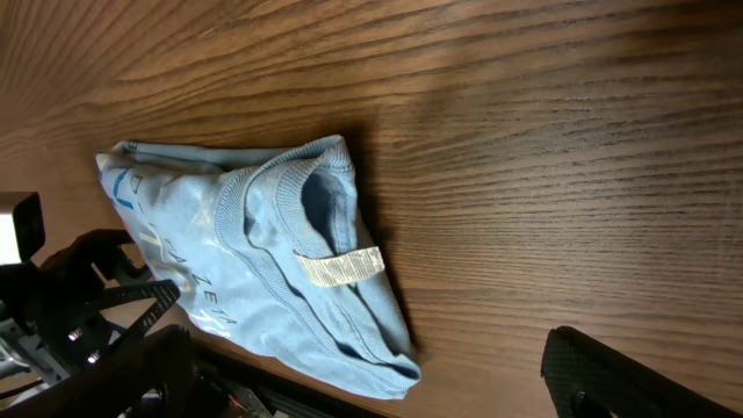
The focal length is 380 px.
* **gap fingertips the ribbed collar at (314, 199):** 9.8 centimetres
